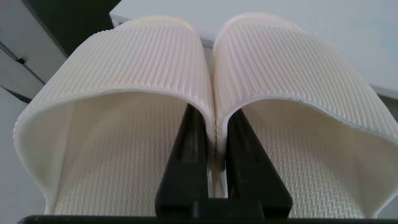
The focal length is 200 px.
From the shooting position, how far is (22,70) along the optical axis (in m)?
0.418

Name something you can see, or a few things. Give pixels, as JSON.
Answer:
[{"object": "cream slippers", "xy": [143, 68]}]

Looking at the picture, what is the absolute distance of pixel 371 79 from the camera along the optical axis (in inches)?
10.18

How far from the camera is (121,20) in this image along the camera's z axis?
13.97 inches

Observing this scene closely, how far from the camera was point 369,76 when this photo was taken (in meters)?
0.263

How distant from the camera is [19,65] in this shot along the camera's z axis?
406mm

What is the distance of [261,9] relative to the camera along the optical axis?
1.192 ft
